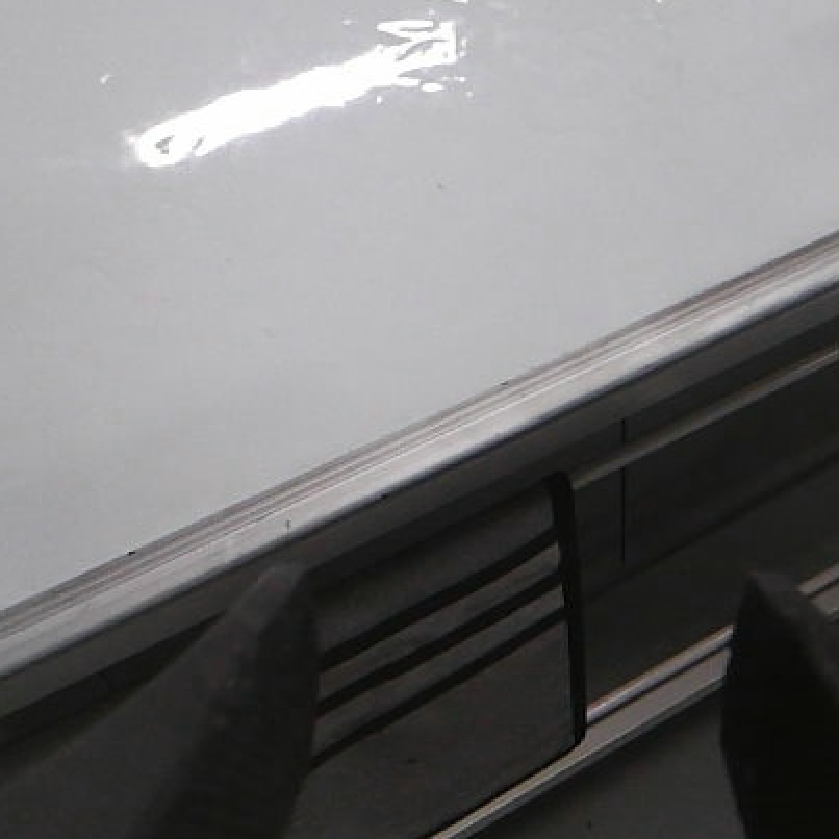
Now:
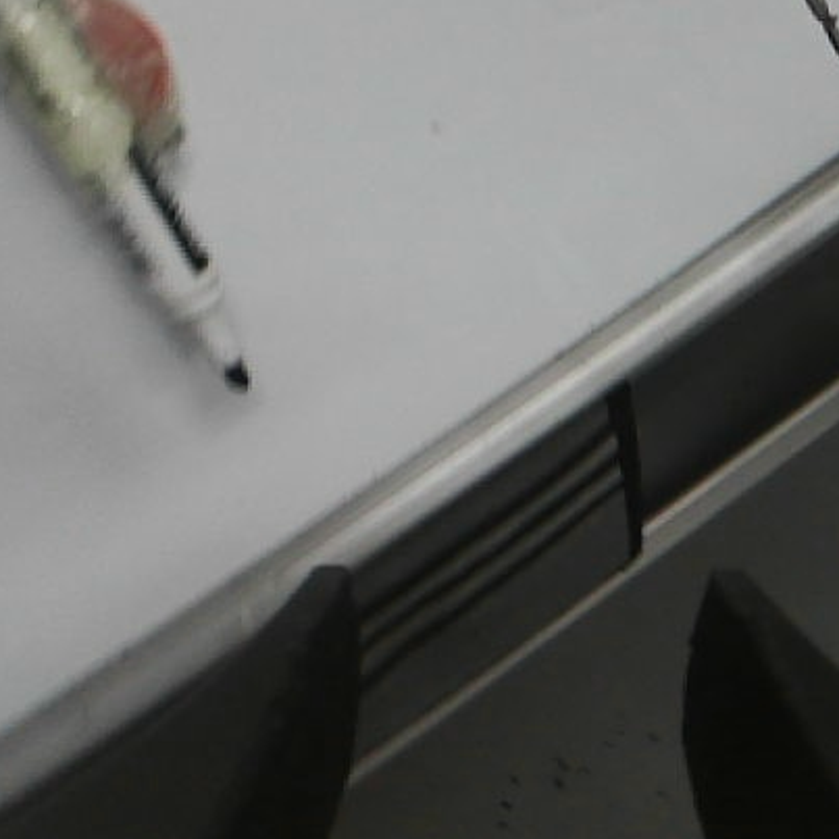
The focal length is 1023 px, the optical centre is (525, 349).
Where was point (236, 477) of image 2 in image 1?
[247, 419]
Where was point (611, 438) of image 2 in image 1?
[554, 546]
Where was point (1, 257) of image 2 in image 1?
[128, 213]
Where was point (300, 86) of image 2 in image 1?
[348, 144]
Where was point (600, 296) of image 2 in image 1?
[540, 346]
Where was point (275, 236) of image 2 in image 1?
[312, 242]
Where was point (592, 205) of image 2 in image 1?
[540, 274]
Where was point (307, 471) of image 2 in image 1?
[299, 429]
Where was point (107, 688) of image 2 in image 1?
[111, 573]
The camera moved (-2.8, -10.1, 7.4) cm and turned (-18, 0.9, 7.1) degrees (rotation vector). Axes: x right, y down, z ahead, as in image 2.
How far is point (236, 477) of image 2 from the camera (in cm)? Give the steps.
Match in image 1: (247, 419)
Lens distortion: small
With the camera's turn undone = (247, 419) rotated by (18, -0.9, -7.1) degrees = (214, 129)
Disparity in y = 129 - 477 = -348 px
Pixels from centre = 129 - 349 = -220 px
Depth = (focal length * move down - pixels from centre * move ahead) / disparity = (1023 * (-10.1) - (-220) * 7.4) / (-348) = (-10332.3 - (-1628)) / (-348) = -8704.3 / (-348) = 25.0 cm
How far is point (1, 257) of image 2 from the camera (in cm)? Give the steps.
Match in image 1: (128, 213)
Lens distortion: small
With the camera's turn undone = (128, 213) rotated by (18, -0.9, -7.1) degrees = (36, -83)
Disparity in y = -83 - 257 = -340 px
Pixels from centre = -83 - 349 = -432 px
Depth = (focal length * move down - pixels from centre * move ahead) / disparity = (1023 * (-10.1) - (-432) * 7.4) / (-340) = (-10332.3 - (-3196.8)) / (-340) = -7135.5 / (-340) = 21.0 cm
